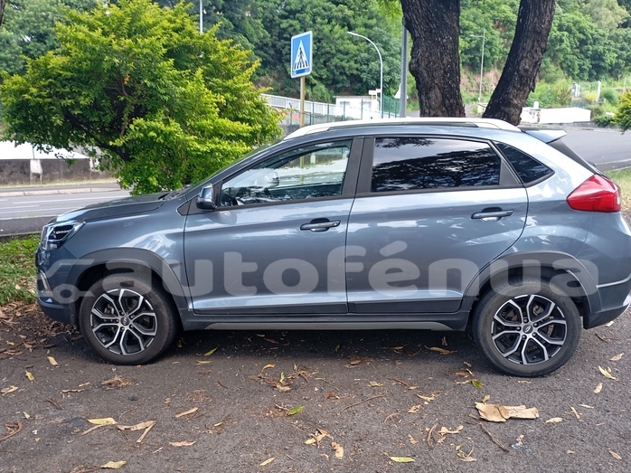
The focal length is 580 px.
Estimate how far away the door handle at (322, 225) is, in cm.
353.5
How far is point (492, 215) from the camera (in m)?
3.371
